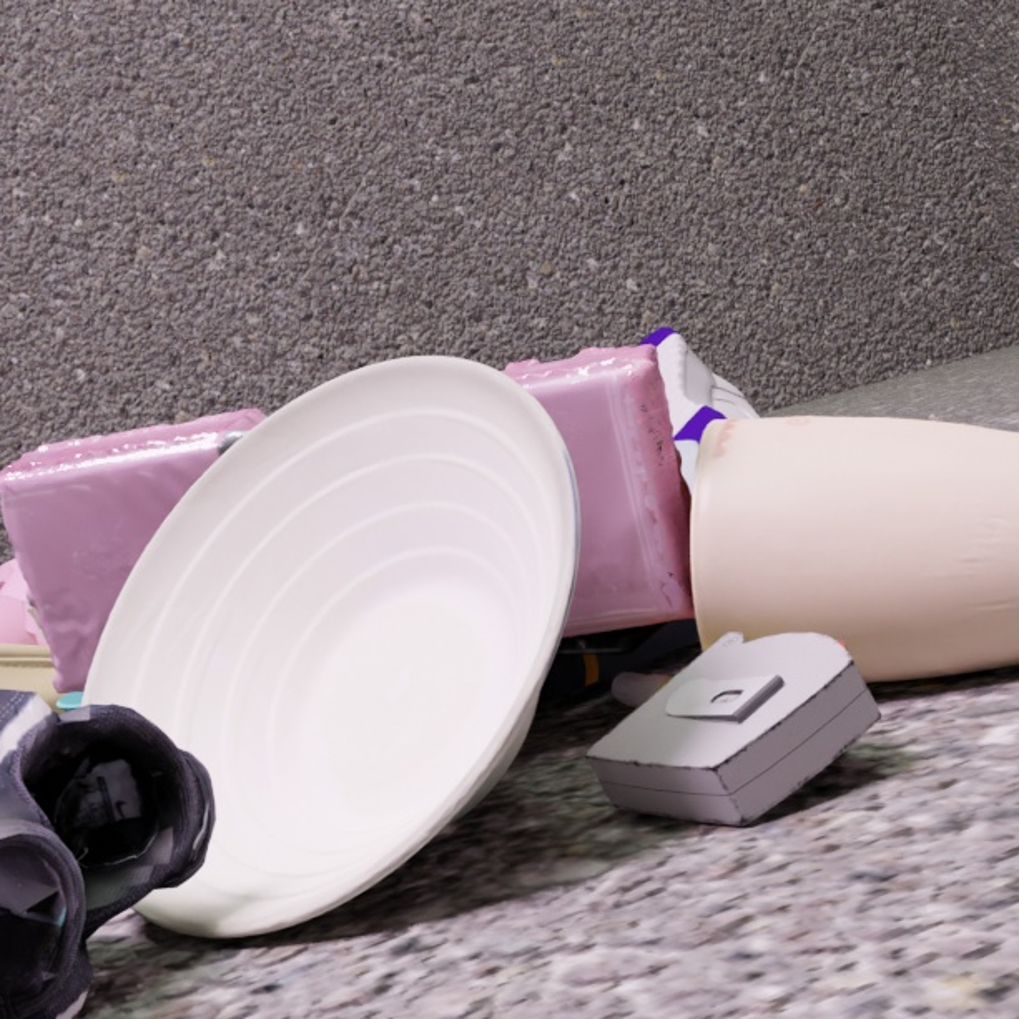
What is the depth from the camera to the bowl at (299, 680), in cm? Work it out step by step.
Edges: (331, 380), (328, 911)
Actual size across the line of sight ≈ 15.1 cm
Size in the image = √((331 − 328)² + (911 − 380)²) = 531 px
Focal length ≈ 1530 px
Depth = focal length × actual size ÷ size in the image = 1530 × 15.1 ÷ 531 = 43.5 cm
